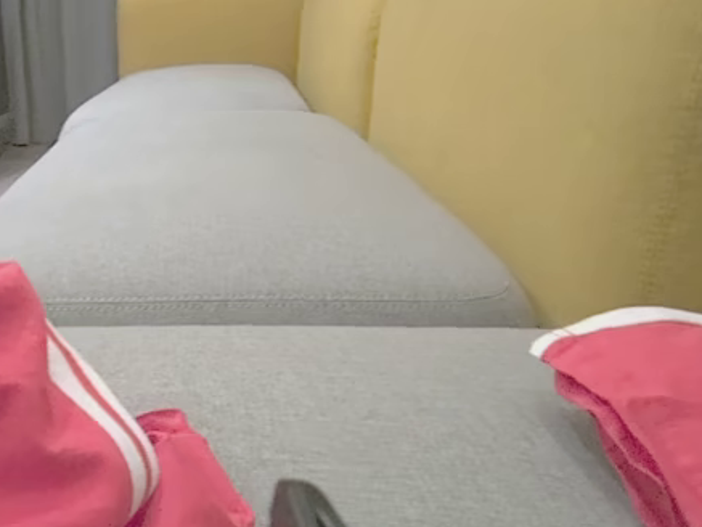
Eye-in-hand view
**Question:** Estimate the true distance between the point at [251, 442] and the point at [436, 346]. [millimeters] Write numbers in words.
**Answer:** One hundred seventy-eight millimetres.

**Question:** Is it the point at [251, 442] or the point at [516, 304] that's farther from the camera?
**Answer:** The point at [516, 304].

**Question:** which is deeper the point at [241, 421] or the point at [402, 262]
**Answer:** The point at [402, 262].

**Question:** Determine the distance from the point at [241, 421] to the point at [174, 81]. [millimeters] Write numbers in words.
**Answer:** Two thousand one hundred twenty-one millimetres.

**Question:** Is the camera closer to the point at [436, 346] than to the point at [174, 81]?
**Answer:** Yes.

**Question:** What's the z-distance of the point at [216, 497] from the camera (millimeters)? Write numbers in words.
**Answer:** Two hundred thirty-seven millimetres.

